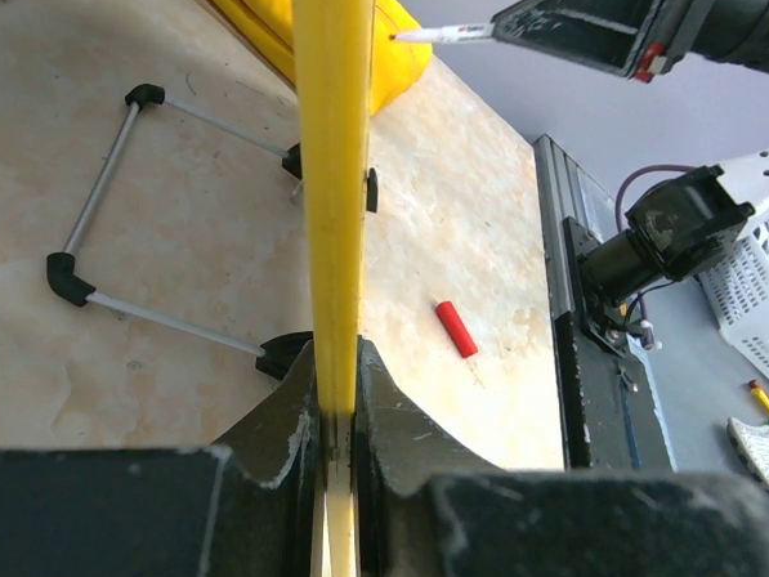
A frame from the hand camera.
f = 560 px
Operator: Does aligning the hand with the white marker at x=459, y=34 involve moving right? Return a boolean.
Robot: True
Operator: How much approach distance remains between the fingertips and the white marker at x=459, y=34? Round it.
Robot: 10 in
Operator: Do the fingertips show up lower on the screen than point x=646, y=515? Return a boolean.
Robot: False
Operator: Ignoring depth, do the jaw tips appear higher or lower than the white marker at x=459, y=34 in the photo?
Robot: Lower
